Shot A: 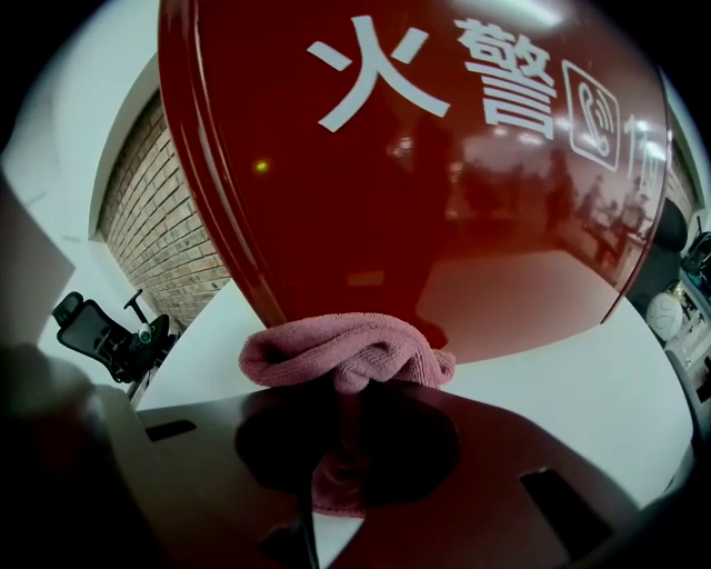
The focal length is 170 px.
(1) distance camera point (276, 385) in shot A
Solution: 3.0 inches.
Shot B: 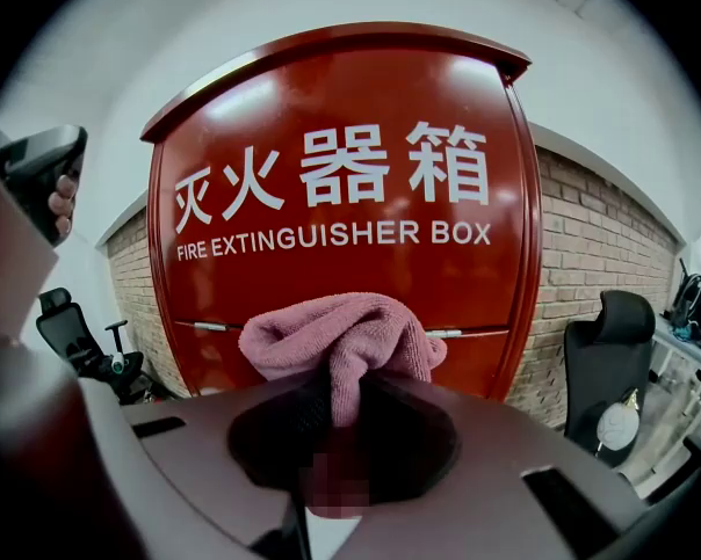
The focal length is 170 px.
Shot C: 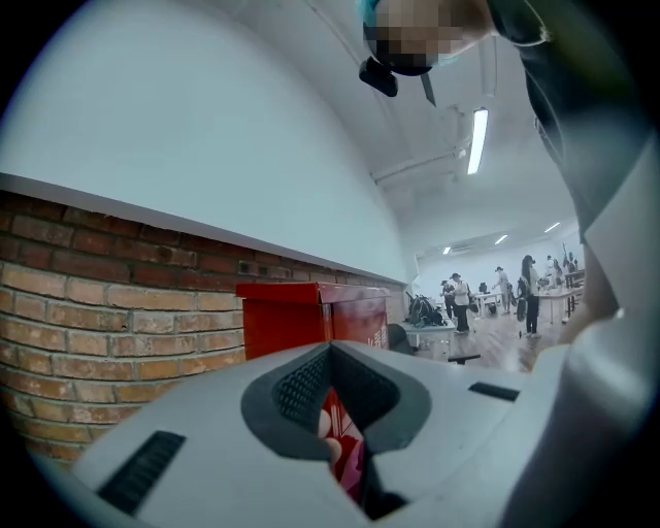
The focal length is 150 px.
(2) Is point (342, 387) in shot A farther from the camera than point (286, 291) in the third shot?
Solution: Nope.
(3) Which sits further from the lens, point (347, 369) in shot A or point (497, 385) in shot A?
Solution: Point (497, 385) in shot A.
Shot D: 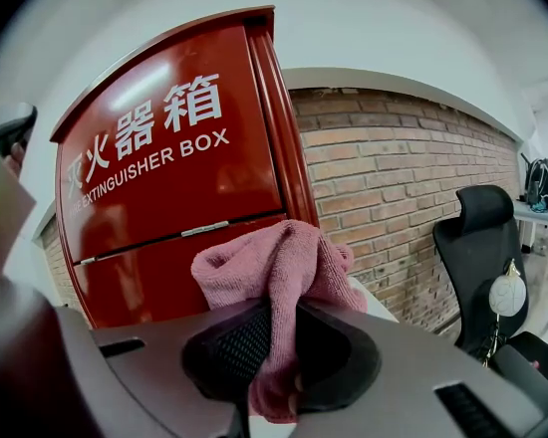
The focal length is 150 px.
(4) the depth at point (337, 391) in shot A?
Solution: 3.4 inches.
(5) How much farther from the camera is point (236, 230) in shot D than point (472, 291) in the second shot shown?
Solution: 1.2 inches.
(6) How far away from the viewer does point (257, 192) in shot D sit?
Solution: 4.0 inches.
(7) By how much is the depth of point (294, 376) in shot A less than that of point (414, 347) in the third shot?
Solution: 106.6 inches.
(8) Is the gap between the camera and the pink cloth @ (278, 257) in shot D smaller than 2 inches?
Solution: Nope.
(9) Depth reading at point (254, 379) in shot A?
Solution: 3.0 inches.
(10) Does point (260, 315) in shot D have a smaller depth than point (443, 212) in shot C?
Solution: Yep.
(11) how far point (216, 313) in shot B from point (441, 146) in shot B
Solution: 7.1 inches.
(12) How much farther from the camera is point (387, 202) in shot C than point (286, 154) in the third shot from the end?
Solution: 99.2 inches.
